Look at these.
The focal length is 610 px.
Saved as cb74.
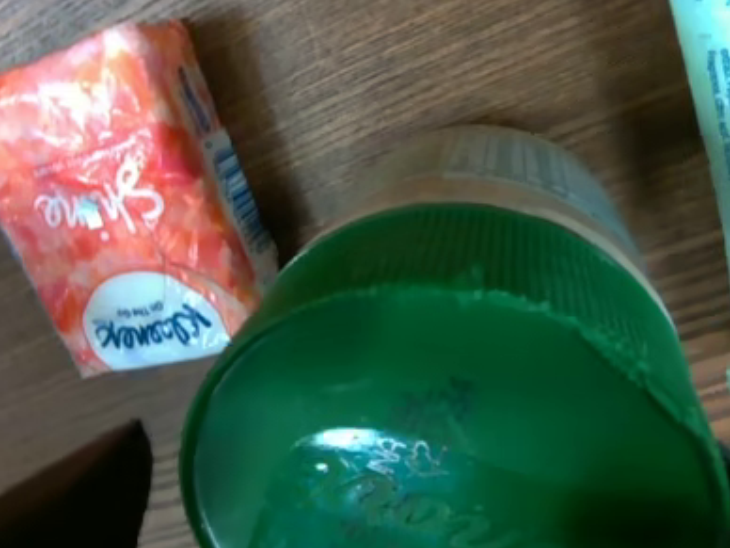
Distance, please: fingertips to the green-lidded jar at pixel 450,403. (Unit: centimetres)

3.3

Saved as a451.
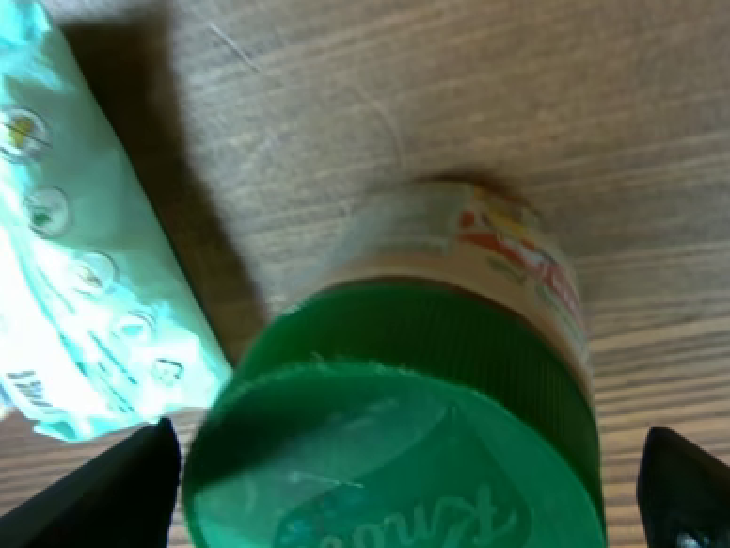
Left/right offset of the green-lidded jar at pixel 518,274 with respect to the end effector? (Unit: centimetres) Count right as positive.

+2.0

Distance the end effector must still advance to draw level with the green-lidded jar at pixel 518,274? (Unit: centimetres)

2.8

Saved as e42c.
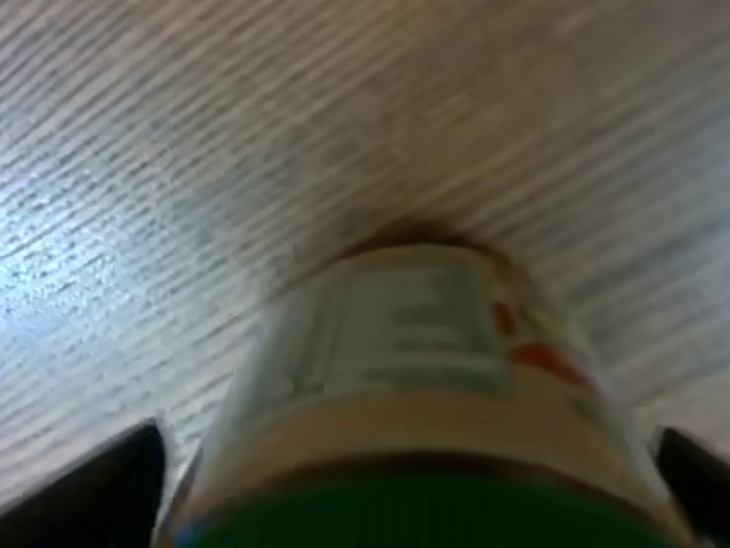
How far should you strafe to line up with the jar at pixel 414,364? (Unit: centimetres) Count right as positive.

+0.1

